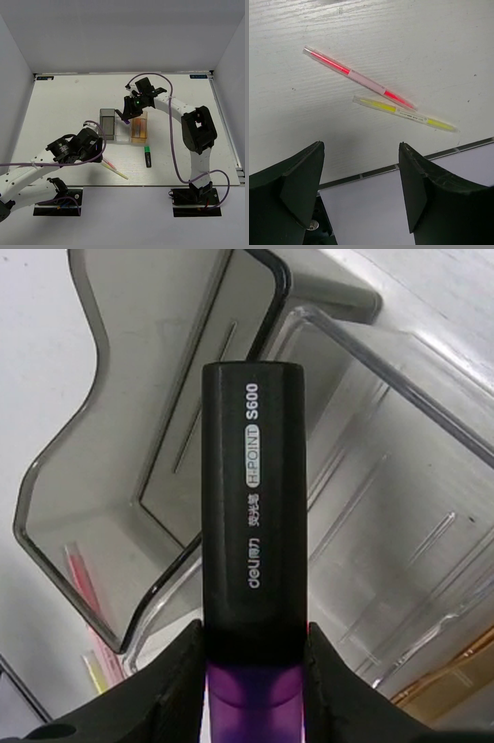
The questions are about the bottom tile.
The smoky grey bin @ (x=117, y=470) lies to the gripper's left.
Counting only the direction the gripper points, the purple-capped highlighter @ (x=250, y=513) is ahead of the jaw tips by 1.1 centimeters.
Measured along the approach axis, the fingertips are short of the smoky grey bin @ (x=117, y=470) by 12.2 centimeters.
